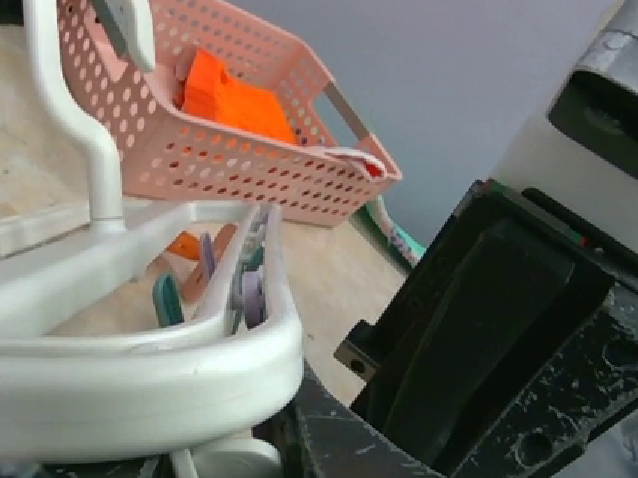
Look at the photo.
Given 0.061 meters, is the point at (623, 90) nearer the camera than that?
no
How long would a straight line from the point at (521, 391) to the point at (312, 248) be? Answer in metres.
approx. 0.43 meters
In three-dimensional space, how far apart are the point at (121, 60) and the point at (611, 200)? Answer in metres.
approx. 0.34 meters
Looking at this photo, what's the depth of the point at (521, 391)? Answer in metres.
approx. 0.17 meters
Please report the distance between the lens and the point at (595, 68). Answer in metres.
approx. 0.14 meters
